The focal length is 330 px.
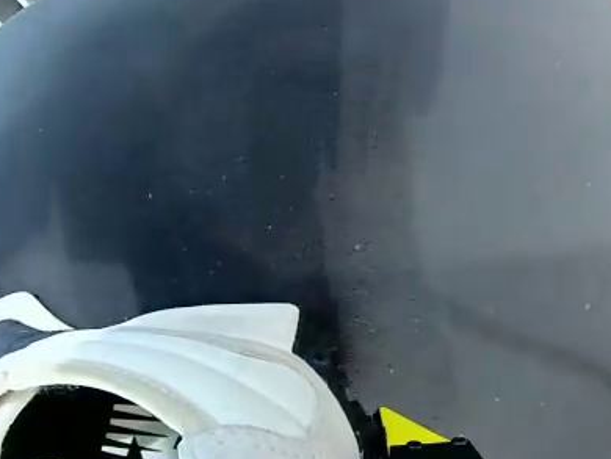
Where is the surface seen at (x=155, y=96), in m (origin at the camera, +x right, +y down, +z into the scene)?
(-0.081, -0.074, 0.156)

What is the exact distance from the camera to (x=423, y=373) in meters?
0.14

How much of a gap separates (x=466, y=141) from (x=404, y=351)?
111mm

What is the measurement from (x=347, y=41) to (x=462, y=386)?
0.629 feet

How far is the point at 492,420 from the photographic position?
134 millimetres

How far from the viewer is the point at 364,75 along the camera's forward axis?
15.8 cm

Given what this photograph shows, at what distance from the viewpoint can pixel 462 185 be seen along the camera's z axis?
0.15 metres

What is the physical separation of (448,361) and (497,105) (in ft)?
0.47

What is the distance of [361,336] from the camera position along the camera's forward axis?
14.1 cm

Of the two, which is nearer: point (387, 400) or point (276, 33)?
point (387, 400)

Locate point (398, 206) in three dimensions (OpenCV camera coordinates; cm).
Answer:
(4.2, -1.1, 14.9)

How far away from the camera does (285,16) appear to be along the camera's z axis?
6.42 inches

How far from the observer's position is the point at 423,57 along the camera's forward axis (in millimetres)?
160

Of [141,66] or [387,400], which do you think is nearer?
[387,400]

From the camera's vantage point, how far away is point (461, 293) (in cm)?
14.4

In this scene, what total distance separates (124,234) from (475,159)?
17.9 centimetres

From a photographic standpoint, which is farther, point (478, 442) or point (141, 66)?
point (141, 66)

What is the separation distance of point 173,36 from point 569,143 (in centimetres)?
24.8

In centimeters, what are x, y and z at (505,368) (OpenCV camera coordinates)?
(10.3, 7.0, 13.8)

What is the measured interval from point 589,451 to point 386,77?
11.21 inches

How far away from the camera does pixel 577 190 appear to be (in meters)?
0.15
